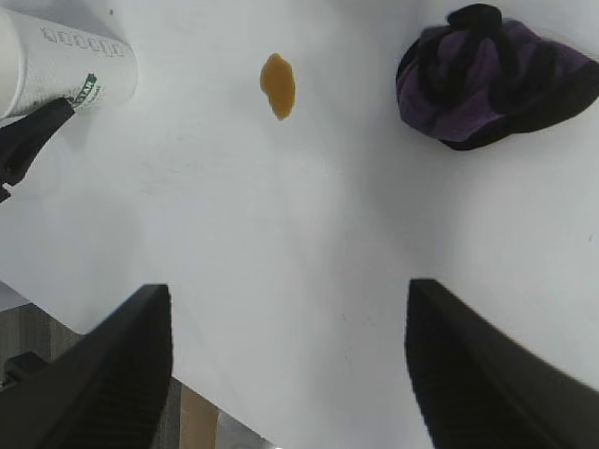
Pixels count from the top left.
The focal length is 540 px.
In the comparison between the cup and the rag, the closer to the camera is the rag.
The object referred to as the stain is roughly 5 centimetres long.
